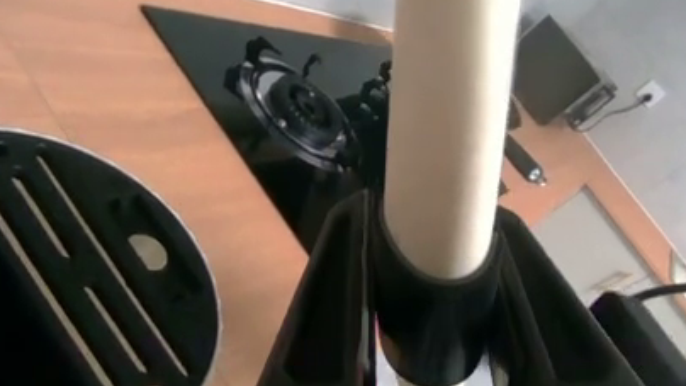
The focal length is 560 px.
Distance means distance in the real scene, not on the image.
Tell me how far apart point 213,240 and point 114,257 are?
13.73 inches

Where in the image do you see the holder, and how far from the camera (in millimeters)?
(12,313), 193 millimeters

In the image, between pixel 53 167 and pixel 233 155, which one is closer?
pixel 53 167

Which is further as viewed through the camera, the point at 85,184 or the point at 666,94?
the point at 666,94

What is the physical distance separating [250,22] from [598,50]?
1212 millimetres

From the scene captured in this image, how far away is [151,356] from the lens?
0.213 metres

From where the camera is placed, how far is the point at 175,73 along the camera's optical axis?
70.7 centimetres

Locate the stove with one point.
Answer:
(294, 109)

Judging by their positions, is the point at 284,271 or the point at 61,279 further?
the point at 284,271

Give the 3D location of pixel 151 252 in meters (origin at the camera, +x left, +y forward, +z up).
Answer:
(0.082, 0.244, -0.026)

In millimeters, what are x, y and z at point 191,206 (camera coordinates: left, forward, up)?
(155, 580, -15)

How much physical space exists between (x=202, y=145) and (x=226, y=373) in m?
0.284

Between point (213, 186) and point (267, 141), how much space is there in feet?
0.463

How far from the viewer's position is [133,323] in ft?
0.709

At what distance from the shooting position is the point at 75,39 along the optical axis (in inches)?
24.42

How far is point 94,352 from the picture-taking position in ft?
0.654

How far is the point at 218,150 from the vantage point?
672 millimetres

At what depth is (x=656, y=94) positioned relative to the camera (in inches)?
62.80

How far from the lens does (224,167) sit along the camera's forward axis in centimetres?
66.5
